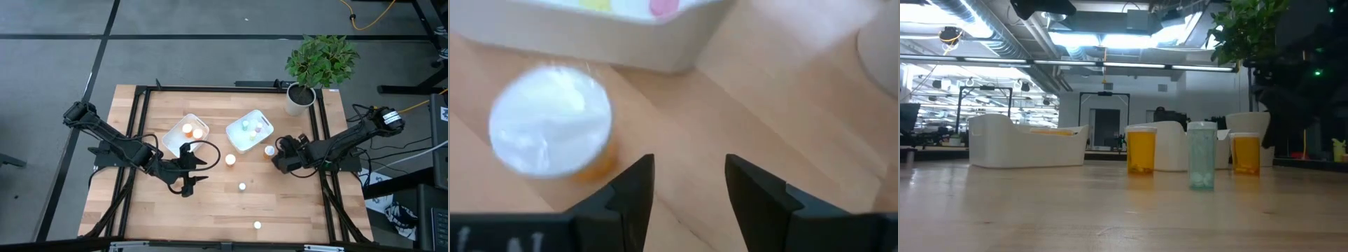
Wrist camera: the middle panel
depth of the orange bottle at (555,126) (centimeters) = 8.5
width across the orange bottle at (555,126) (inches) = 1.8
